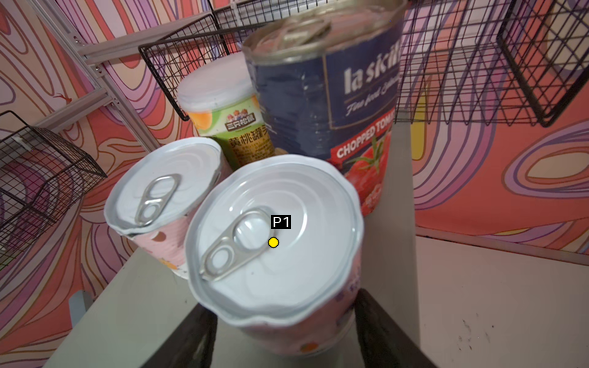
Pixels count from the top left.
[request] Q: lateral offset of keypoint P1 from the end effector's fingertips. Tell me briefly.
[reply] My estimate is 0.2cm to the left.
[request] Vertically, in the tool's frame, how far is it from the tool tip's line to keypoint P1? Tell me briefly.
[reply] Estimate: 3.2cm up.
